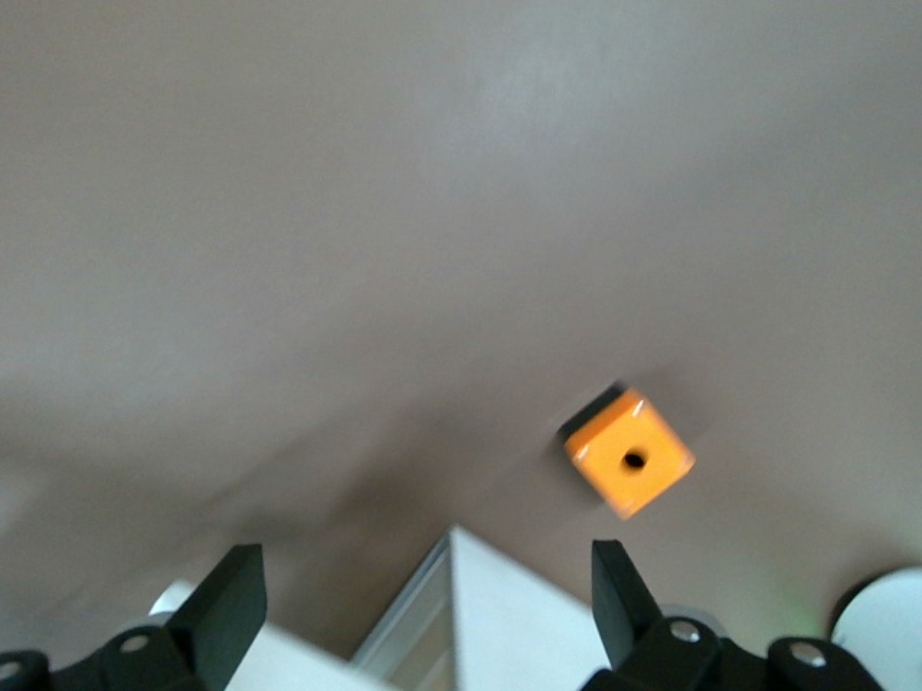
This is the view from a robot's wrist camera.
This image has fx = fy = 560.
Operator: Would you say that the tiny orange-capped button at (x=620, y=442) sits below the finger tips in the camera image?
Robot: no
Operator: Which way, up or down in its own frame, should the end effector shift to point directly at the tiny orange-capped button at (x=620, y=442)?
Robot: down
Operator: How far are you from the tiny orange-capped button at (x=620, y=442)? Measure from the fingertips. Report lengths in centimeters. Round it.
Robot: 33
